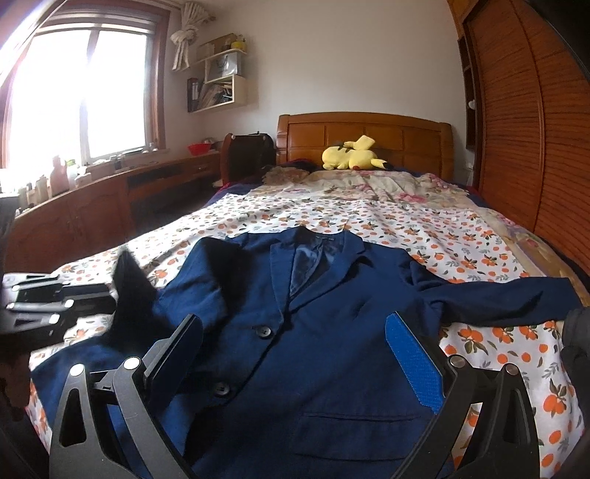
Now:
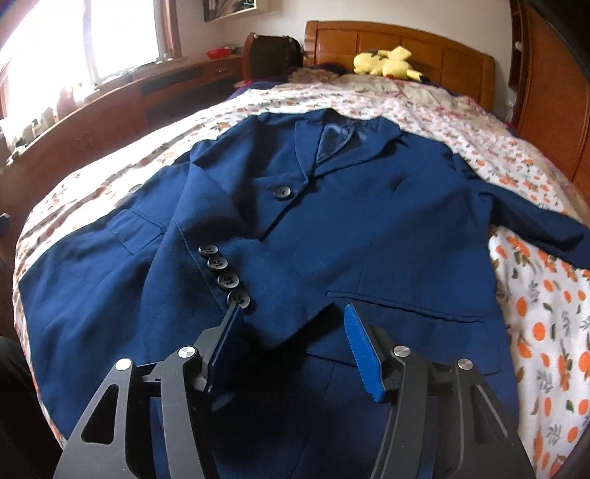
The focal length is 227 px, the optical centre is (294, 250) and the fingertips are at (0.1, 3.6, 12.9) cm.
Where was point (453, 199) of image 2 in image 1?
[407, 313]
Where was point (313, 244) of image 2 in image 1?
[291, 379]
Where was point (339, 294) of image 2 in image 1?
[311, 414]
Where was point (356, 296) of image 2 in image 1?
[324, 414]
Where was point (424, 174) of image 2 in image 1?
[383, 293]
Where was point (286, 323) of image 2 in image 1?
[274, 438]
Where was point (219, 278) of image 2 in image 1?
[223, 410]
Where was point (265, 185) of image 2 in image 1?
[249, 324]
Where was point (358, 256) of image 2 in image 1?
[325, 384]
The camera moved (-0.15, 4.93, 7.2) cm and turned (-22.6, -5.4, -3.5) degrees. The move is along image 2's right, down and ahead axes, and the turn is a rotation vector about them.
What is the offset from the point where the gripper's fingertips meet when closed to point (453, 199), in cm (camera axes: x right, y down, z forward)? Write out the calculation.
In image 1: (407, 313)
Lens distortion: too large to triangulate
Estimated depth ~ 20.5 cm
Right of the camera ~ 17.9 cm
Down from the camera ~ -5.8 cm
From the fingertips = (right, down, depth) - fingertips = (17.9, -5.8, 20.5) - (0.1, 3.6, 12.9) = (17.8, -9.4, 7.6) cm
Is that point where the fingertips would close? no
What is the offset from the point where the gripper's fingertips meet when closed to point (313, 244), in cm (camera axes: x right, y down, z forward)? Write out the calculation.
In image 1: (291, 379)
Lens distortion: too large to triangulate
Estimated depth ~ 18.3 cm
Right of the camera = (x - centre x) * depth / focal length = (313 - 294) * 18.3 / 227 = 1.5 cm
Down from the camera = (y - centre y) * depth / focal length = (244 - 250) * 18.3 / 227 = -0.5 cm
From the fingertips = (right, down, depth) - fingertips = (1.5, -0.5, 18.3) - (0.1, 3.6, 12.9) = (1.4, -4.1, 5.4) cm
Is that point where the fingertips would close? no
